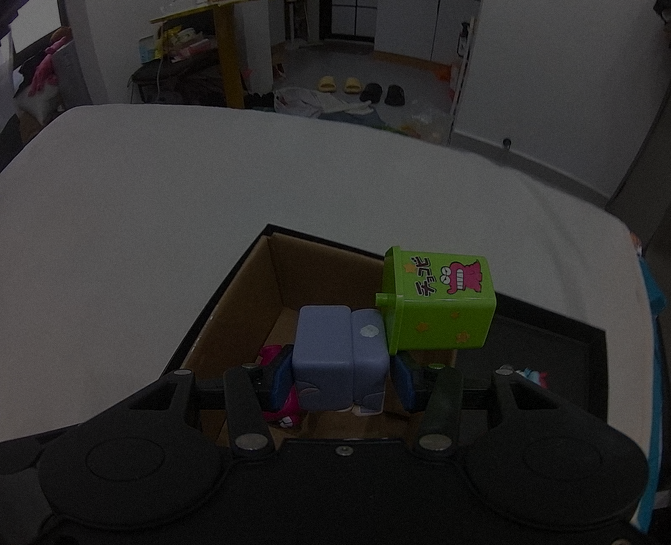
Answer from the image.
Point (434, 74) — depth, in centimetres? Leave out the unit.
195.9
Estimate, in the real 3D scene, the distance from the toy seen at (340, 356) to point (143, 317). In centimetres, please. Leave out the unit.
28.3
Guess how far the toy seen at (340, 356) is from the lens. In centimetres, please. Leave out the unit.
11.7
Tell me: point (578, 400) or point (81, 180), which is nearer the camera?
point (578, 400)
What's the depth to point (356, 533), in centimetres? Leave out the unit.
3.5
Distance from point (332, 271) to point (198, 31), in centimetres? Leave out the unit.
164.7
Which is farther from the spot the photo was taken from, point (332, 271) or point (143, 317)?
point (143, 317)
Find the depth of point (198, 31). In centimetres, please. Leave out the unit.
107.4
